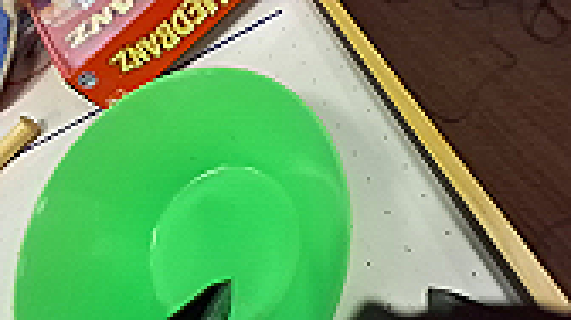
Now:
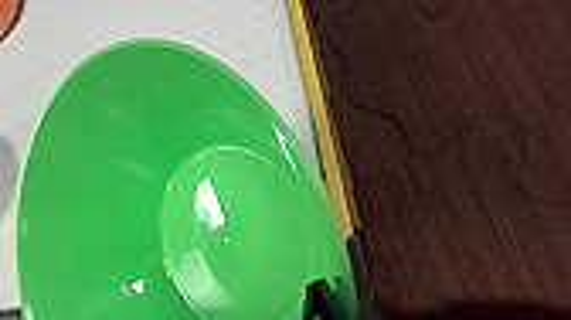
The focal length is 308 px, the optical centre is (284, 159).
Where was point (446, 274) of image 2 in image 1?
out of view
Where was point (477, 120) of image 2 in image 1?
[544, 227]
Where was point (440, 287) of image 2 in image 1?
out of view
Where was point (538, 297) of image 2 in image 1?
out of view
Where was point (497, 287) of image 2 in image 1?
out of view
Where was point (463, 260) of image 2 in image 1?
out of view
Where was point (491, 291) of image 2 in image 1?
out of view
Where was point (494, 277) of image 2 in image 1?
out of view
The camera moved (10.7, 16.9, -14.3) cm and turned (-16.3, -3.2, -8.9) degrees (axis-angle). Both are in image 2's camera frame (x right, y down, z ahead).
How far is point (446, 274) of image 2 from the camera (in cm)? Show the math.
Same point in image 1: out of view, so can't triangulate
Depth by eye ≈ 85.2 cm
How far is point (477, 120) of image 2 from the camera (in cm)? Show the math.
Same point in image 1: (544, 227)
Lens distortion: small
Without the rotation = (544, 227) rotated by (16.3, 3.2, 8.9) degrees = (556, 181)
Disparity in x = 556 - 477 = 79 px
Pixels from centre = 556 - 284 = 272 px
Depth = (focal length · move right - pixels from centre · move ahead) / disparity = (308 · 10.7 - 272 · (-14.3)) / 79 = (3295.6 - (-3889.6)) / 79 = 7185.2 / 79 = 91.0 cm
